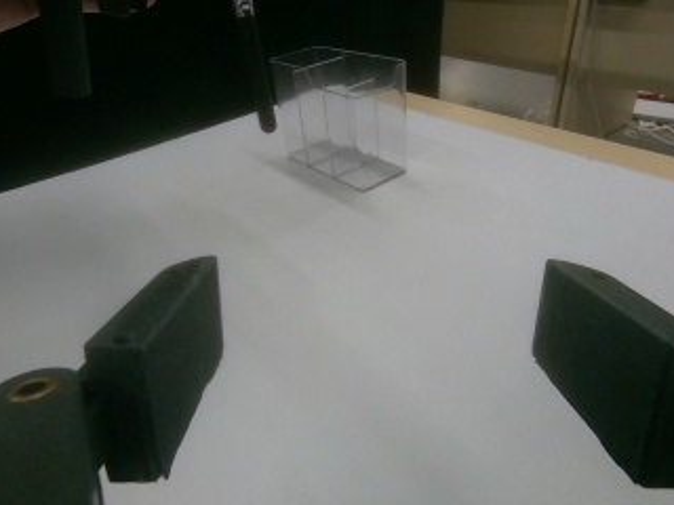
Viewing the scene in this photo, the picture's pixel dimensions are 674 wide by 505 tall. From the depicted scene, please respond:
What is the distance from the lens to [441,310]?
0.286 metres

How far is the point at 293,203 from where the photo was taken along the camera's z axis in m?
0.411

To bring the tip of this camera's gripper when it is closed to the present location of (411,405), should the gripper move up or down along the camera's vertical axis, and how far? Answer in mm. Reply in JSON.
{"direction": "down", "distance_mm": 71}

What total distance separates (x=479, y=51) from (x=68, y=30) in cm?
188.1

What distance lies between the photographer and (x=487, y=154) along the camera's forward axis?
0.456 metres

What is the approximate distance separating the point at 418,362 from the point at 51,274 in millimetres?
290

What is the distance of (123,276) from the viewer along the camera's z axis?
1.132ft

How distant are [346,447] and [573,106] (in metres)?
1.907

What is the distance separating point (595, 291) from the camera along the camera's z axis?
0.082 m

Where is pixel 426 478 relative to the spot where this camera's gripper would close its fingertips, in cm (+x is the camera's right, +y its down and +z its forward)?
(3.1, 9.4, 9.0)

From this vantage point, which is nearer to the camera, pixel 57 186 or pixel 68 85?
pixel 68 85

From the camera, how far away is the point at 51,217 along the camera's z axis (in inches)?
16.94

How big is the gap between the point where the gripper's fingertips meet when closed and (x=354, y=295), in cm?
19.3

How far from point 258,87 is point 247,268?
127mm

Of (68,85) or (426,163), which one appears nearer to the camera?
(68,85)

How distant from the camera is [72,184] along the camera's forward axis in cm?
48.7

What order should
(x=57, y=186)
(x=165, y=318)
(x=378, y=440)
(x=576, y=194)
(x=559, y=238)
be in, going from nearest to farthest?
(x=165, y=318)
(x=378, y=440)
(x=559, y=238)
(x=576, y=194)
(x=57, y=186)

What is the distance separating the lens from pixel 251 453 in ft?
0.722

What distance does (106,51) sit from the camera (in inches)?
35.47

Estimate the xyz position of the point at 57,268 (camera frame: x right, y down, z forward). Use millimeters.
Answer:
(-222, 13, 361)

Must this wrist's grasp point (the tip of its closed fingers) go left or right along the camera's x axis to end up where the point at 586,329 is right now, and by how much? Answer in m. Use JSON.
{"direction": "right", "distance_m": 0.037}

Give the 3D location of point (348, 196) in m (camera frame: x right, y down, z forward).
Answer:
(0.011, -0.050, 0.412)

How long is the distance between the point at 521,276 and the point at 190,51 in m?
0.924

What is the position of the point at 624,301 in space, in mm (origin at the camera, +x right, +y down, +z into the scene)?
(49, 8, 78)

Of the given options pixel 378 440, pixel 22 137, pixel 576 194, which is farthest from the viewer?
pixel 22 137

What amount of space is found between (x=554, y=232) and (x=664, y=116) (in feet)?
7.612
